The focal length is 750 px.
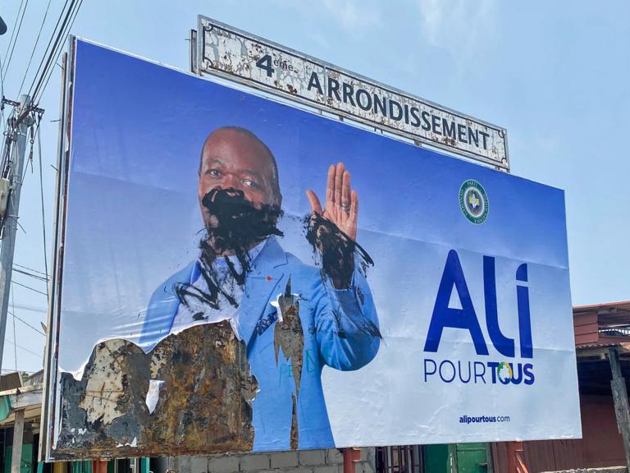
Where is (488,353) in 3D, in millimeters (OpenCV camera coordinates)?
(3297, 2221, 14077)

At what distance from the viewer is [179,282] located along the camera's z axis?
9.97m

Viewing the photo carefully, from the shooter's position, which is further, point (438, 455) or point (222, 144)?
point (438, 455)

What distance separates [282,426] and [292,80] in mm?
5721

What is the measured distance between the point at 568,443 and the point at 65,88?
52.7 ft

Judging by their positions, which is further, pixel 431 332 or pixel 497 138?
pixel 497 138

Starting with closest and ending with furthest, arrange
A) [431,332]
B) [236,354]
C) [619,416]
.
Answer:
1. [236,354]
2. [431,332]
3. [619,416]

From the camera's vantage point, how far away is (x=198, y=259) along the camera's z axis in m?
10.3

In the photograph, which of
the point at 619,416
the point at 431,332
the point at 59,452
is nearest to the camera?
the point at 59,452

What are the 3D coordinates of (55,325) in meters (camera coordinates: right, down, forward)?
(-3.04, 1.04, 8.80)

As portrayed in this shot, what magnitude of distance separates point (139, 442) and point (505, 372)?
7783mm

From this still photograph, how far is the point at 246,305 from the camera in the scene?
10.6 metres

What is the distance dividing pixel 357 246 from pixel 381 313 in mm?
1190

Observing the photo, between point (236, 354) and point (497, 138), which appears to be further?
point (497, 138)

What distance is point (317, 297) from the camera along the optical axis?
37.9 ft

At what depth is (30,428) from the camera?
20.2 meters

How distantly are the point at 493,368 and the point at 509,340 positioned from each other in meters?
0.78

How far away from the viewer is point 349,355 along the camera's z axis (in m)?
11.8

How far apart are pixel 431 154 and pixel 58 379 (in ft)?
26.4

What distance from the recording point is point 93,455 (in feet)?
28.7

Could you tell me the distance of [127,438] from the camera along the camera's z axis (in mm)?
9115

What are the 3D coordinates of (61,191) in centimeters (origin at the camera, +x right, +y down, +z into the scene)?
(-310, -55, 922)

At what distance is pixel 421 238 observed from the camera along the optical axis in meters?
13.3
